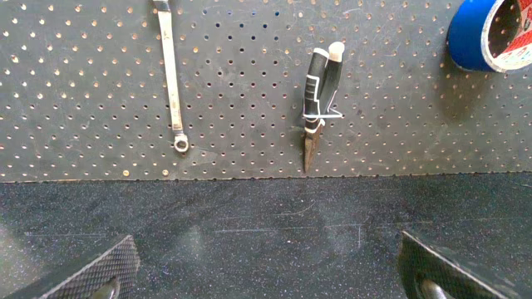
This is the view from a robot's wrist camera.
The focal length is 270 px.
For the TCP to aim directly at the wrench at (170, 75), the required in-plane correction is 0.12 m left and 0.01 m up.
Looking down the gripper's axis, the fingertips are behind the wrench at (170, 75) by 0.24 m.
